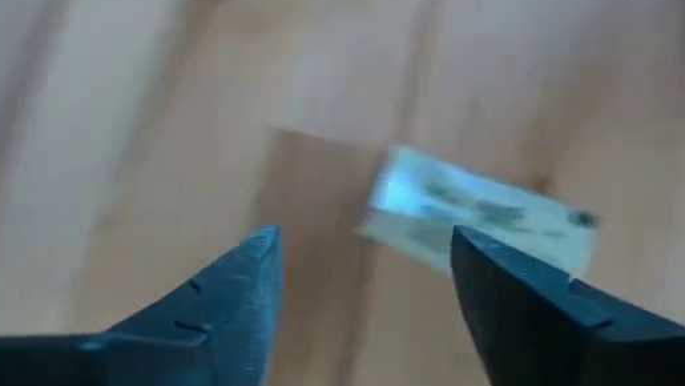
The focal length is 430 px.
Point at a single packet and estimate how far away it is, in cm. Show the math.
Position in the image: (476, 214)
Edge pixels: (371, 190), (587, 267)
Apparent size = sqrt((587 - 371)**2 + (267 - 190)**2) = 229 px
Actual size ~ 6.7 cm
Depth = focal length * actual size / apparent size = 430 * 6.7 / 229 = 12.6 cm
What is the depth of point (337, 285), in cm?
13.3
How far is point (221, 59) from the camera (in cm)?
15.0
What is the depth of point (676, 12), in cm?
13.5
